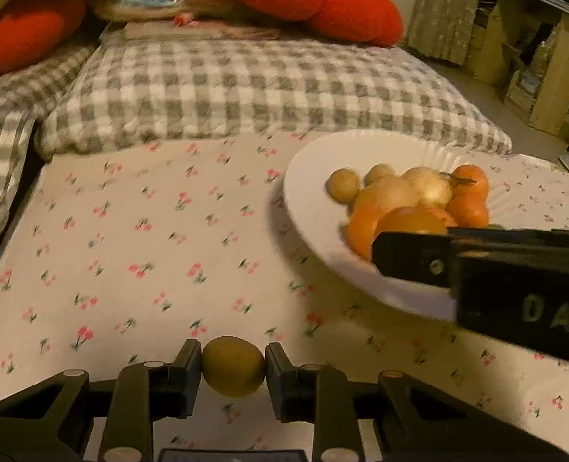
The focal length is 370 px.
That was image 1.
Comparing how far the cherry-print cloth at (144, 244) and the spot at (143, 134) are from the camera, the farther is the spot at (143, 134).
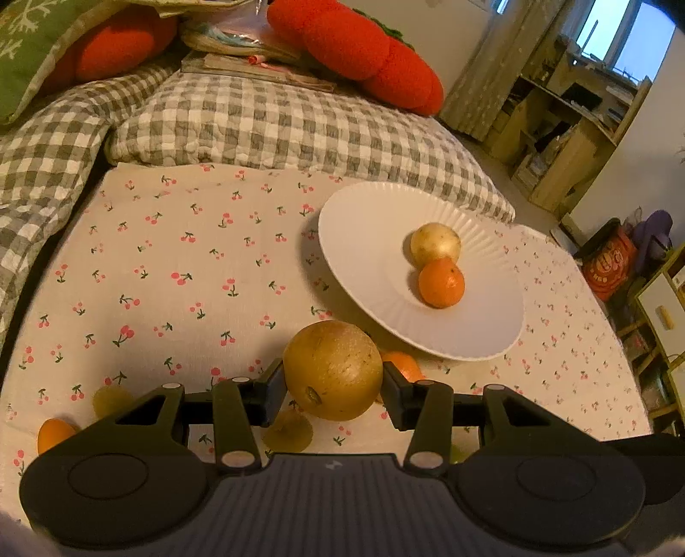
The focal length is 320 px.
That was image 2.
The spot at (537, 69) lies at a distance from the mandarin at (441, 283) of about 2.667 m.
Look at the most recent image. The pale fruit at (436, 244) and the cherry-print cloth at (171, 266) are 0.231 m apart.
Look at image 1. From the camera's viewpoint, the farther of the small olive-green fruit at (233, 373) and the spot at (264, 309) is the spot at (264, 309).
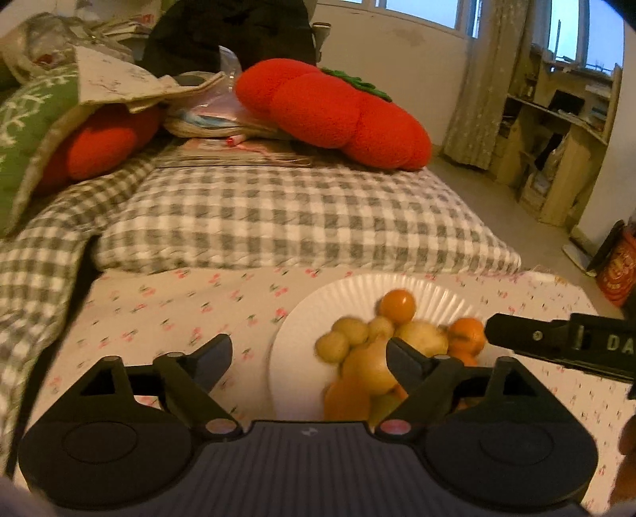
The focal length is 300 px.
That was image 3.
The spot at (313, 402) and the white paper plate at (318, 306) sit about 0.086 m from each other.
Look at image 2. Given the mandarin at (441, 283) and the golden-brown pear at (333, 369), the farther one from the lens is the mandarin.
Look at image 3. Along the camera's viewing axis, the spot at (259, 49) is 0.725 m out.
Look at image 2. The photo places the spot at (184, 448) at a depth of 0.060 m.
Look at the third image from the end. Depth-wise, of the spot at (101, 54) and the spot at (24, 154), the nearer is the spot at (24, 154).
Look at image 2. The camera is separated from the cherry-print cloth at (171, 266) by 0.233 m.
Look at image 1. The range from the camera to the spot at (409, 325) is 0.239 m.
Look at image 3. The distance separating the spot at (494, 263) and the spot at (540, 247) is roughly 1.243 m.
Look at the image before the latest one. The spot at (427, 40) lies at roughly 1.613 m from the camera.
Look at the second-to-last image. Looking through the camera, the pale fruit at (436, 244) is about 0.283 m away.
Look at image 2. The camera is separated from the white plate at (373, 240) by 0.298 m.
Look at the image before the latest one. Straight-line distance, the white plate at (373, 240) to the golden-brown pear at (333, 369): 0.193 m.
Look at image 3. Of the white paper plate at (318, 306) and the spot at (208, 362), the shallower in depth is the spot at (208, 362).
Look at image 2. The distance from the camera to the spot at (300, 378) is 0.132 m.
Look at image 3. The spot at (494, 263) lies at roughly 0.378 m from the camera.
